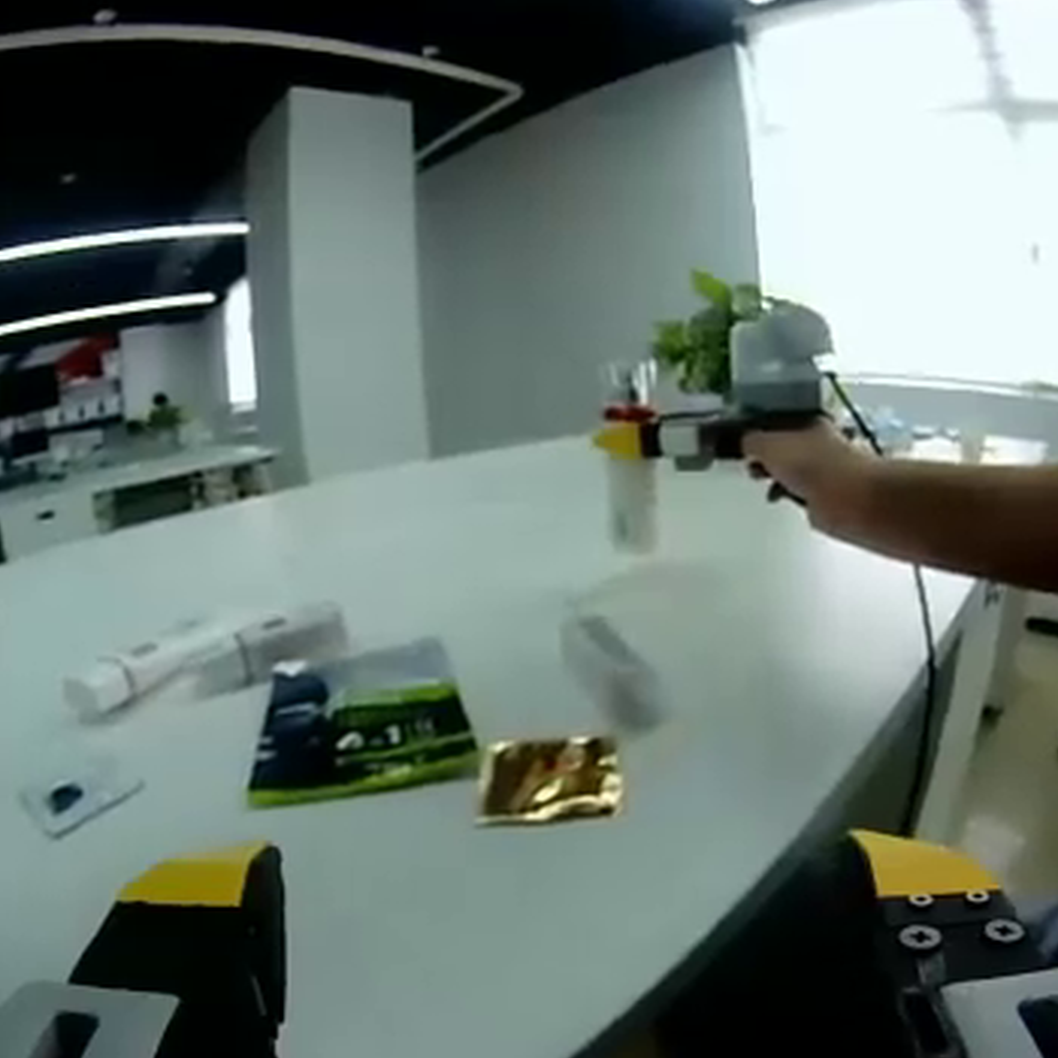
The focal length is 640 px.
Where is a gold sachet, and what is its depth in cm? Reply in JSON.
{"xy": [551, 781], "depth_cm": 27.8}
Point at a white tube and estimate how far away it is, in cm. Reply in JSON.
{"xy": [158, 663], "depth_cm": 38.0}
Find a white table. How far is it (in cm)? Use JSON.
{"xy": [460, 974], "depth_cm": 17.7}
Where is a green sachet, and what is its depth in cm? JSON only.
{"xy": [361, 723], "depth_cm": 33.4}
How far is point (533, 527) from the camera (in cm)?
76.4
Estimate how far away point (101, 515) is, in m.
2.10
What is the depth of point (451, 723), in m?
0.33
